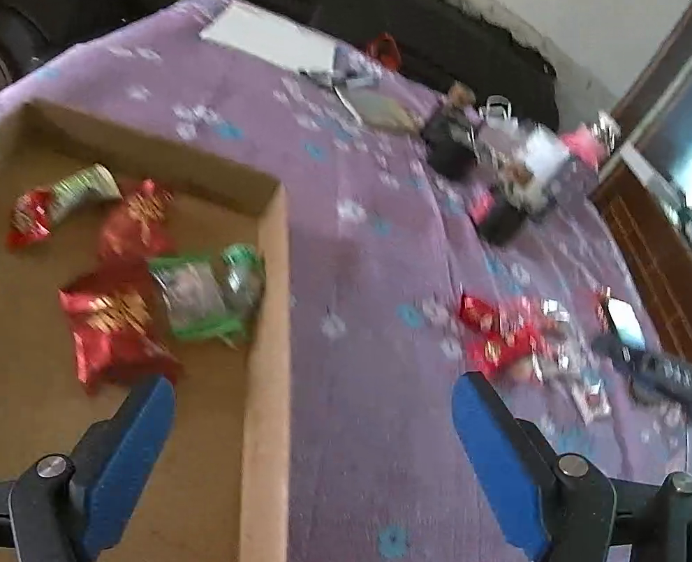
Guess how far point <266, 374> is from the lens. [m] 0.215 metres
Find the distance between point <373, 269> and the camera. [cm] 34.5 centimetres
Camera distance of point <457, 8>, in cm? 139.8 centimetres
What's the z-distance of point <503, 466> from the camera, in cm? 8.5 centimetres
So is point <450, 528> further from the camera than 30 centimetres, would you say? no
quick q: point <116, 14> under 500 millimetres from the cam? no
